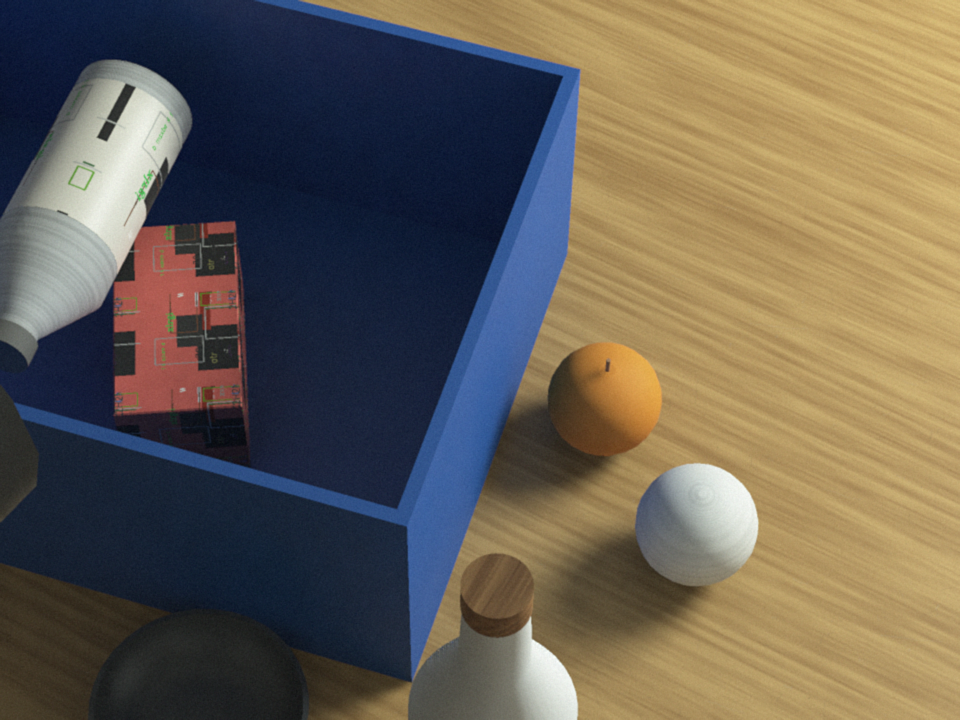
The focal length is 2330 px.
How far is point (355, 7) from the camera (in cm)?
152.1
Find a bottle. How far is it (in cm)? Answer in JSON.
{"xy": [84, 201], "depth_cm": 126.2}
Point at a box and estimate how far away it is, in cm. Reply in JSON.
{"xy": [182, 341], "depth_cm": 129.1}
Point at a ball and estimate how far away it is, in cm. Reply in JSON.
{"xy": [696, 524], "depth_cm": 123.8}
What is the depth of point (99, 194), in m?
1.268
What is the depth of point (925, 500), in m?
1.320
